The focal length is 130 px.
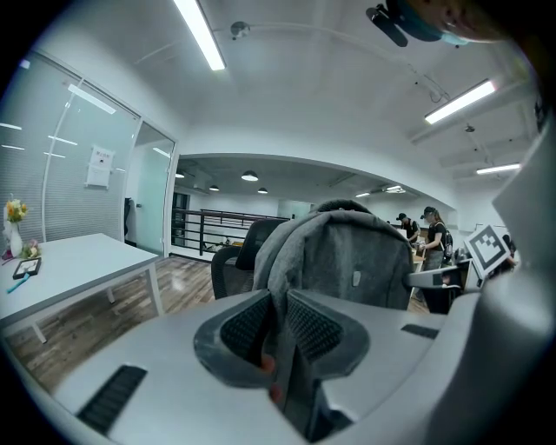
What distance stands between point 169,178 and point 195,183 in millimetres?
2488

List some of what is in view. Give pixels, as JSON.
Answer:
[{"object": "people", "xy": [432, 235]}]

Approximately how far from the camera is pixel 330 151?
2.263 metres

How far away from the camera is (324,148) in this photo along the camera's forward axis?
225.4 centimetres

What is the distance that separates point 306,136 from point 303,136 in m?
0.056

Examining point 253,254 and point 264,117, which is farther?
point 264,117

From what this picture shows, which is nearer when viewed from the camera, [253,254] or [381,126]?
[253,254]

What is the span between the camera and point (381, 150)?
2231 millimetres

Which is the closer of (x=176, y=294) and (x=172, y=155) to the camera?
(x=176, y=294)

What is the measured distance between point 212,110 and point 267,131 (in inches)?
53.68

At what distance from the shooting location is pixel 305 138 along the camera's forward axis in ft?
7.316

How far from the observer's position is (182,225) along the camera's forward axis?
2.809 m

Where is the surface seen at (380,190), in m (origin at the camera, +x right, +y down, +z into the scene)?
(4.135, -1.332, 4.378)

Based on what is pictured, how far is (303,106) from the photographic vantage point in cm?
207.4

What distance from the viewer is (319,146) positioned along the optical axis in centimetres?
225.0

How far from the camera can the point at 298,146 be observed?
225.7cm

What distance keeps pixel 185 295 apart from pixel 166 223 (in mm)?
1615

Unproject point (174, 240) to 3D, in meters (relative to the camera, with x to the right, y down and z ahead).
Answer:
(-2.519, 0.404, 2.713)
